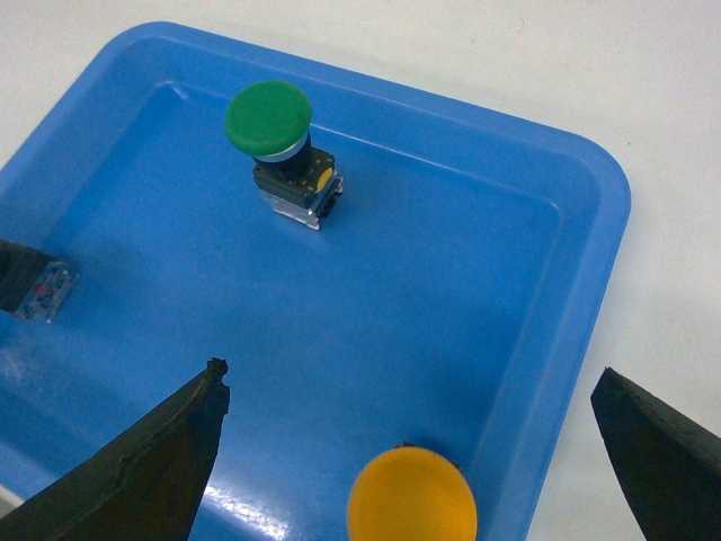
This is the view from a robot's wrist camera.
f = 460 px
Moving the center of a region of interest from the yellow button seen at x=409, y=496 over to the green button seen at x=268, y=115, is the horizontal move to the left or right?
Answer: left
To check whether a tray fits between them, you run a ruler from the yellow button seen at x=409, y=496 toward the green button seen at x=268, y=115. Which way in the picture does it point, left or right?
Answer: left
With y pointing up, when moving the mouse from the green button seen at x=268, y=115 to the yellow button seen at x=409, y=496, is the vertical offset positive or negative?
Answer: negative
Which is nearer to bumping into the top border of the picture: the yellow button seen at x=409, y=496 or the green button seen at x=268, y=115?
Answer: the green button
